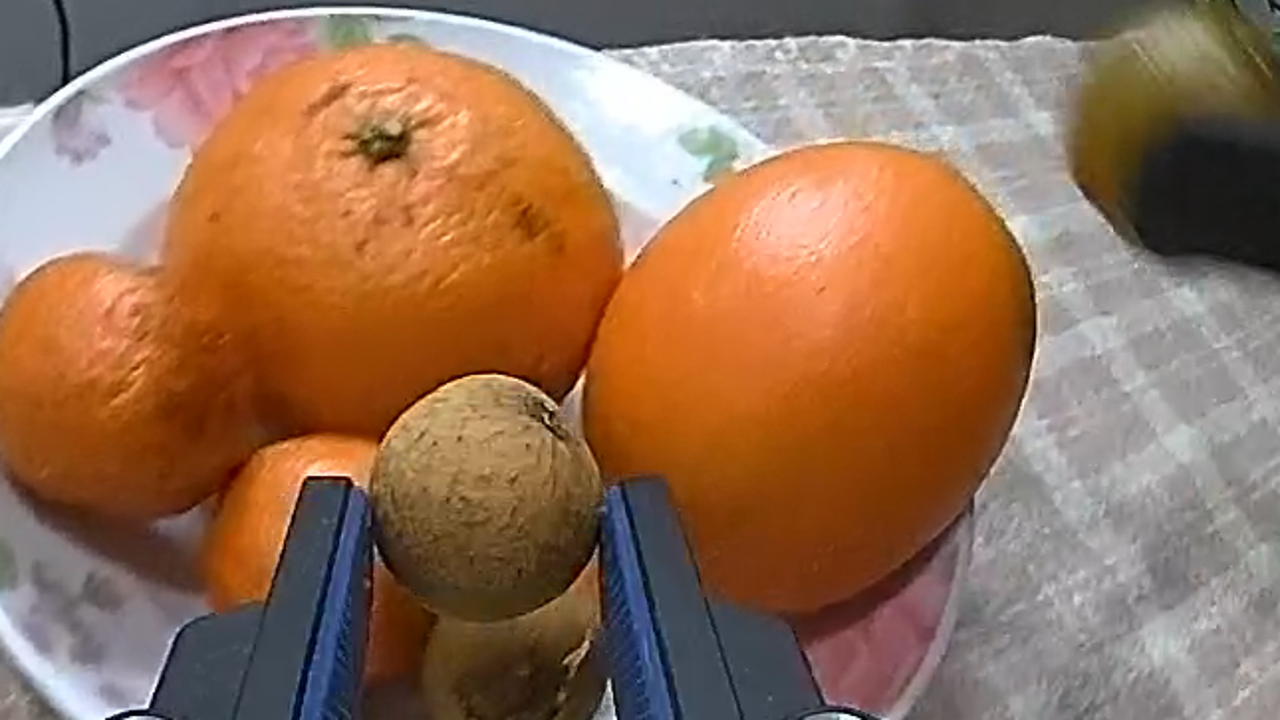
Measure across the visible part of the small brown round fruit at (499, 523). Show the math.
Physical size: about 2.4 cm
Opposite edges: (414, 404), (552, 598)
Size in pixels = sqrt((552 - 414)^2 + (598 - 404)^2) = 238 px
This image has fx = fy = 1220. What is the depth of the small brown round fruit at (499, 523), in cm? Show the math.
Depth = focal length * physical size / size in pixels = 1220 * 2.4 / 238 = 12.3 cm
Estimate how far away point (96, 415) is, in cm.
14.5
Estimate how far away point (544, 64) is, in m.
0.260
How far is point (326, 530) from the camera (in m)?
0.111
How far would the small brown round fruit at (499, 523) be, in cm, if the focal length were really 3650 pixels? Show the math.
Depth = focal length * physical size / size in pixels = 3650 * 2.4 / 238 = 36.8 cm
